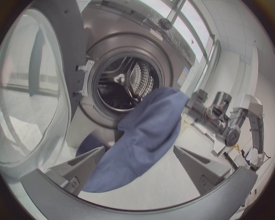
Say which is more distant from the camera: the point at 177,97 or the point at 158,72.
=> point at 158,72
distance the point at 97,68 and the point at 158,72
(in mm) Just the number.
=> 252
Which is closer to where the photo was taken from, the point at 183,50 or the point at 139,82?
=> point at 183,50
